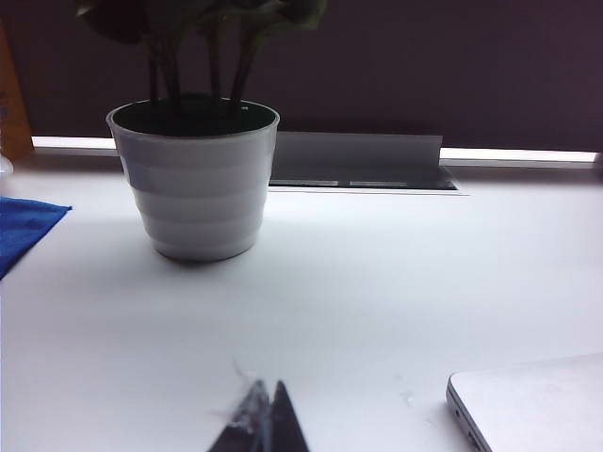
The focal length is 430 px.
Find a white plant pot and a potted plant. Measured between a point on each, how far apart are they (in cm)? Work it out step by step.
White plant pot: at (200, 188), depth ~ 38.4 cm
Potted plant: at (195, 153), depth ~ 36.1 cm
Offset in the image plane ~ 2.8 cm
Depth offset = 38.4 - 36.1 = 2.3 cm
Distance = sqrt(offset in the image plane**2 + depth offset**2) = sqrt(2.8**2 + 2.3**2) = 3.6 cm
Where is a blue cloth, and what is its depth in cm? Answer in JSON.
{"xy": [25, 220], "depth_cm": 48.7}
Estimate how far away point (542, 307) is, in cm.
39.1
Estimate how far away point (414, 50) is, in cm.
65.5
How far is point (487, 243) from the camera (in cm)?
49.3
